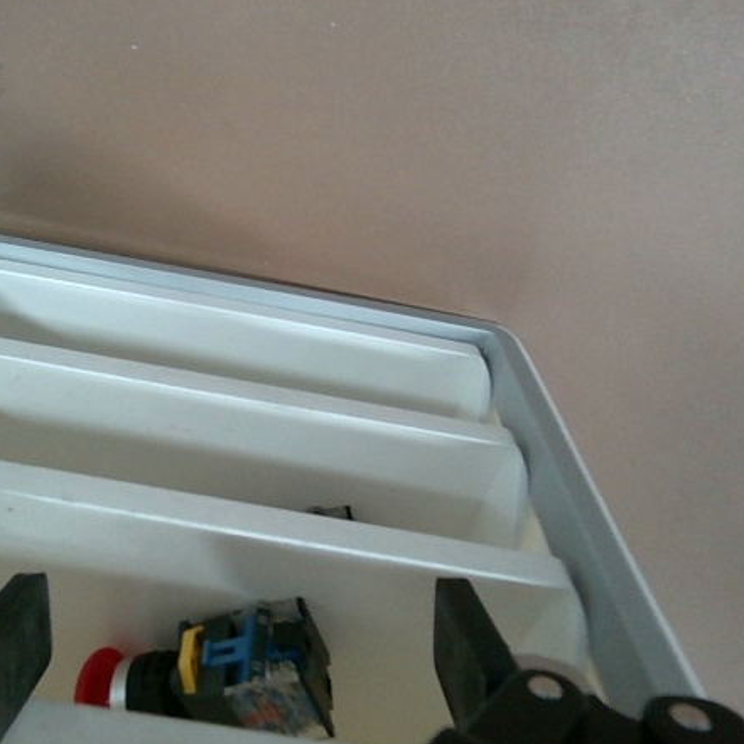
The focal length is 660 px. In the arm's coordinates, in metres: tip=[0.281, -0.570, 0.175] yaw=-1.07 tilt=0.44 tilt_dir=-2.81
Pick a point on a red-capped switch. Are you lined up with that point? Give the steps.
Red-capped switch: at (220, 680)
Spot straight below the gripper: (254, 539)
Error right in the picture ≈ -0.009 m
Error up in the picture ≈ -0.038 m
Picture right, in the arm's axes = (cos(yaw), sin(yaw)) = (cos(-1.07), sin(-1.07)) = (0.480, -0.877)
Picture up, in the arm's axes = (-sin(yaw), cos(yaw)) = (0.877, 0.480)
Move = error right × picture right + error up × picture up = -0.009 × (0.480, -0.877) + (-0.038) × (0.877, 0.480) = (-0.038, -0.010) m
Goal = tip + move = (0.281, -0.570) + (-0.038, -0.010) = (0.243, -0.580) m
Length of the move = √((-0.038)² + (-0.010)²) = 0.039 m
Lined up (within 0.02 m)? 0.039 ≥ 0.02, so no
